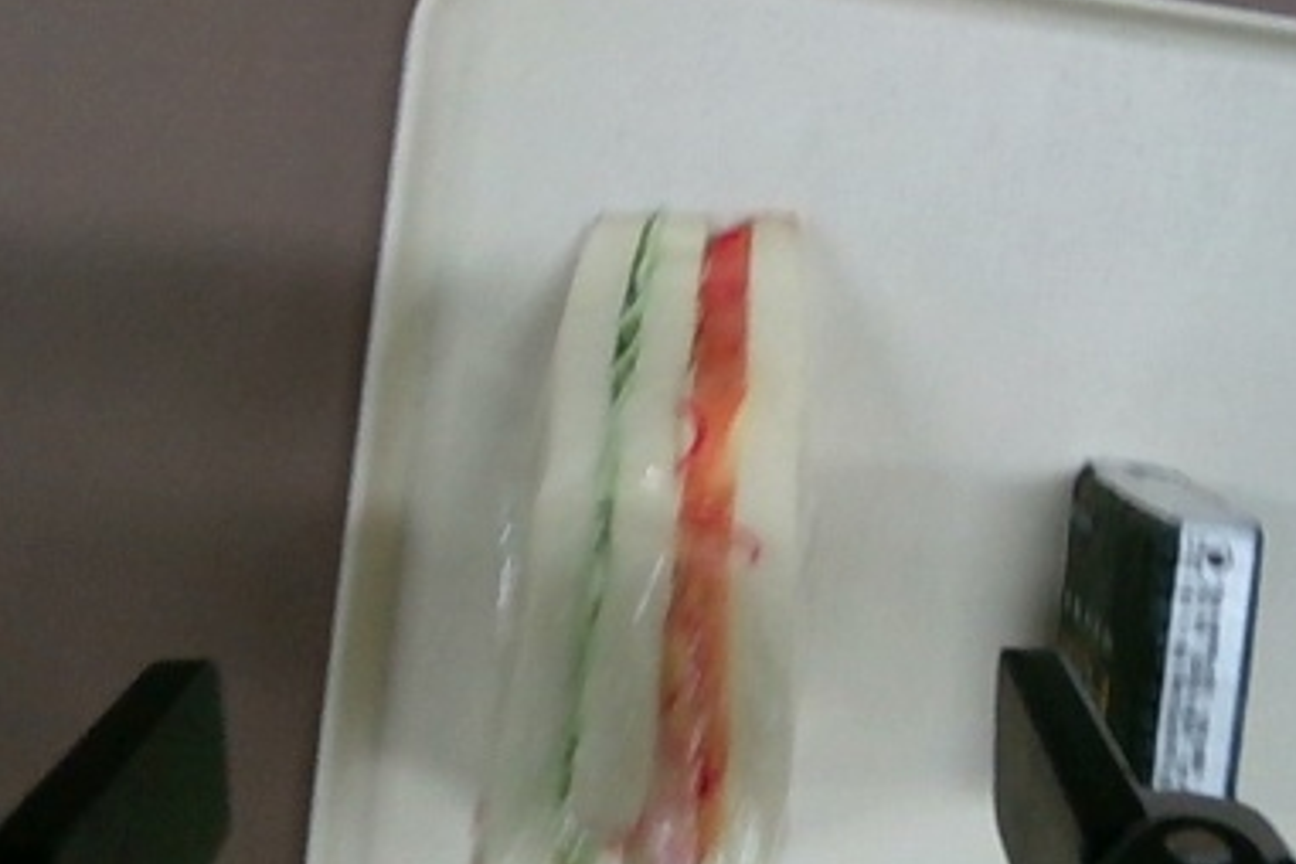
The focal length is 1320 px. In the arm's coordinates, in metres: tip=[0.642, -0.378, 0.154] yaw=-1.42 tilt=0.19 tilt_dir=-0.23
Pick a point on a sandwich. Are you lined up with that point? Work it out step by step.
Sandwich: at (651, 583)
Where the gripper would land: (693, 532)
Gap right in the image ≈ -0.007 m
Gap up in the image ≈ -0.008 m
Image right, in the arm's axes = (cos(yaw), sin(yaw)) = (cos(-1.42), sin(-1.42)) = (0.150, -0.989)
Image up, in the arm's axes = (-sin(yaw), cos(yaw)) = (0.989, 0.150)
Move = gap right × image right + gap up × image up = -0.007 × (0.150, -0.989) + (-0.008) × (0.989, 0.150) = (-0.009, 0.006) m
Target = tip + move = (0.642, -0.378) + (-0.009, 0.006) = (0.633, -0.372) m
Length of the move = √((-0.009)² + 0.006²) = 0.011 m
Lined up (within 0.02 m)? 0.011 < 0.02, so yes
